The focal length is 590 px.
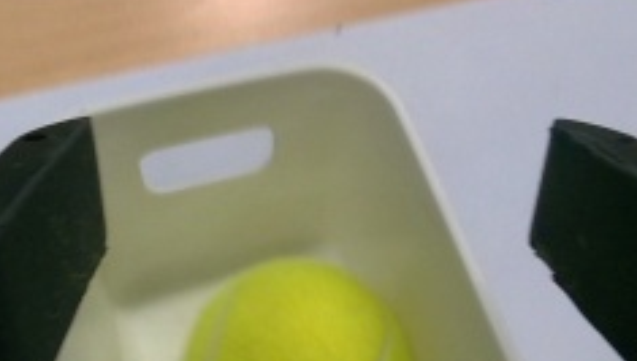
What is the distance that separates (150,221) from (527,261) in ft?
0.47

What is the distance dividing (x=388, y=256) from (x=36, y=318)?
114 mm

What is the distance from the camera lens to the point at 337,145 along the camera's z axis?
173 millimetres

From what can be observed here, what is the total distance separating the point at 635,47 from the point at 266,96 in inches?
8.91

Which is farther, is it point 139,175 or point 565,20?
point 565,20

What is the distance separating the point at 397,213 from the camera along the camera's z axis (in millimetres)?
161

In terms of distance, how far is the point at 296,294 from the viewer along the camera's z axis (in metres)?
0.16

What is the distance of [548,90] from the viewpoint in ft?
0.92

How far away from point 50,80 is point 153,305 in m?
0.15

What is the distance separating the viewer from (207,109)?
0.16 metres

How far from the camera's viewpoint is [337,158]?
177 millimetres

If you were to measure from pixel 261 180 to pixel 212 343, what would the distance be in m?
0.06

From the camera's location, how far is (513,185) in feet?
0.82

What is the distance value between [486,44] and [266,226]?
15.6cm

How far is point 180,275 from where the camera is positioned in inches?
8.16

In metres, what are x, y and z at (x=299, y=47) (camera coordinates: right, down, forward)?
(-0.010, -0.063, 0.282)

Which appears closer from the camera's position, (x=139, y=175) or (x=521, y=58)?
(x=139, y=175)

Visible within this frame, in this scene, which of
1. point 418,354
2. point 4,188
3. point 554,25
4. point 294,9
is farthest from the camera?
point 294,9

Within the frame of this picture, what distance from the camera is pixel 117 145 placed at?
0.16 metres

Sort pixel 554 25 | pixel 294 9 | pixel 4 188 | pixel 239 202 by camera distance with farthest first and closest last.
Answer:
pixel 294 9 → pixel 554 25 → pixel 239 202 → pixel 4 188

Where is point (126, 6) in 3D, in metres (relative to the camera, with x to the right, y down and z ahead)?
(-0.106, -0.095, 0.320)

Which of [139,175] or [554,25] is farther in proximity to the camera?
[554,25]

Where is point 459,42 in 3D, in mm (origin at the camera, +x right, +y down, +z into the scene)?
(68, -67, 292)
